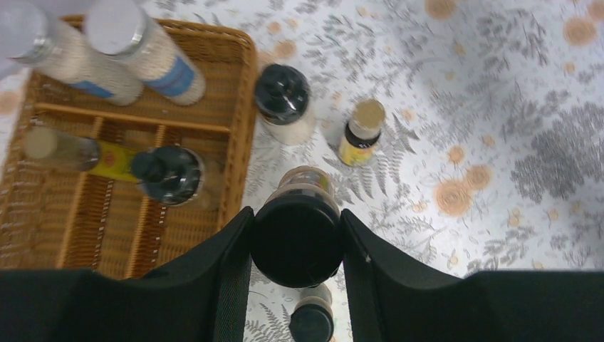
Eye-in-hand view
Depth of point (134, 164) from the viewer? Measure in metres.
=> 0.265 metres.
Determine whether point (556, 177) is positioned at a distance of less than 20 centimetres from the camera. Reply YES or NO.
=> NO.
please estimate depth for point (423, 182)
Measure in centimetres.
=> 39.3 centimetres.
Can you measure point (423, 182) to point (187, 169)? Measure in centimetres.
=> 28.4 centimetres.
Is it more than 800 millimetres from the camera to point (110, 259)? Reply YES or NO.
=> NO.
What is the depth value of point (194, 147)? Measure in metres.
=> 0.417 metres.
